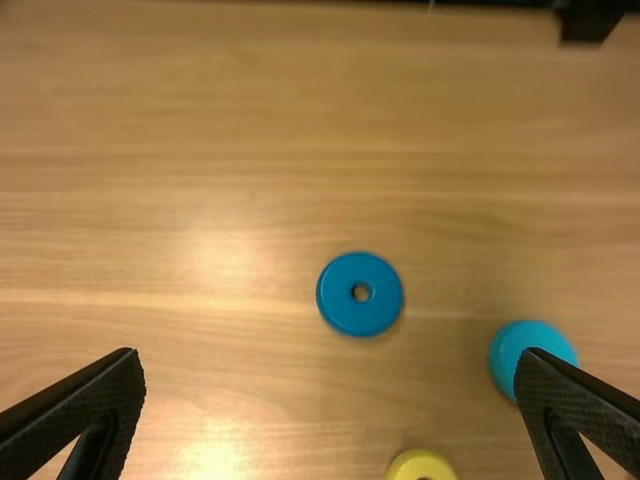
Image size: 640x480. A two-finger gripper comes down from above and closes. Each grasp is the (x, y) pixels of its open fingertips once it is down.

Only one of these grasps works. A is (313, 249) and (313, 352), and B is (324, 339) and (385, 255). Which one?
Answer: B

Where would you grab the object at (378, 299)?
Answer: [[307, 275], [411, 318]]

